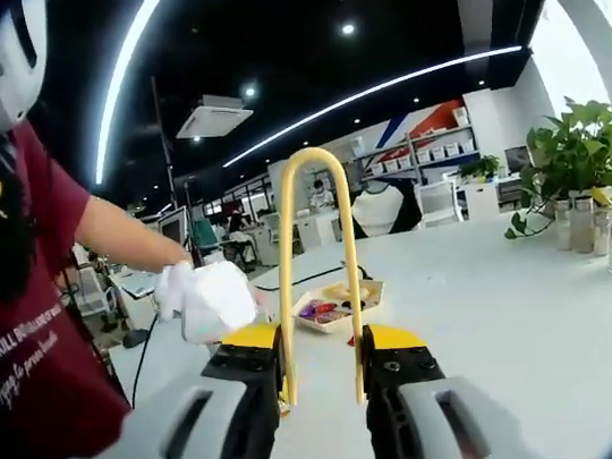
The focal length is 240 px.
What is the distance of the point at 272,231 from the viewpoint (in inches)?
167.06

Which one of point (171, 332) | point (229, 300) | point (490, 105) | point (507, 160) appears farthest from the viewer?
point (490, 105)

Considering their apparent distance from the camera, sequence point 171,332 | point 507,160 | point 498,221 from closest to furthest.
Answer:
point 171,332
point 498,221
point 507,160

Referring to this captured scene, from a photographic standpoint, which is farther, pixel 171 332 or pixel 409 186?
pixel 409 186

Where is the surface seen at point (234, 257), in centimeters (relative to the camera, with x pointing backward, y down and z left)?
(-468.7, 58.2, 146.4)

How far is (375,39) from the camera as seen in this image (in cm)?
225.0

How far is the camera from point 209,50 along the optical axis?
195.1 cm

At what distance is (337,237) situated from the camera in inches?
156.83

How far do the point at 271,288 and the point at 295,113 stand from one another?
4.175 m

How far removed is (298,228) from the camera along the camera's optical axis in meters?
3.810

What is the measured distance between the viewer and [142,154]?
354.5 cm

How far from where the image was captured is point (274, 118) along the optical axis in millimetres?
4210

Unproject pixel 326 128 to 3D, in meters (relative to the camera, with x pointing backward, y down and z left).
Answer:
(-5.154, -2.327, -0.462)

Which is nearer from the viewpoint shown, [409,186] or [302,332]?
[302,332]

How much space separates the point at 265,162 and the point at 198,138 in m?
2.192

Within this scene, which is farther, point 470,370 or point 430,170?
point 430,170

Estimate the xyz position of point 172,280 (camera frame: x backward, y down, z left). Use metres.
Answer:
(-0.171, 0.043, 0.109)

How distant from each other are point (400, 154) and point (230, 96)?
141.18 inches

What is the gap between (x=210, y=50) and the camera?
6.411 ft

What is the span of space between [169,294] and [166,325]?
2.051 feet

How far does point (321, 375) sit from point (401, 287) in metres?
0.314

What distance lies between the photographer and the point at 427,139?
13.904 feet

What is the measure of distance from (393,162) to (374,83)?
1854 mm
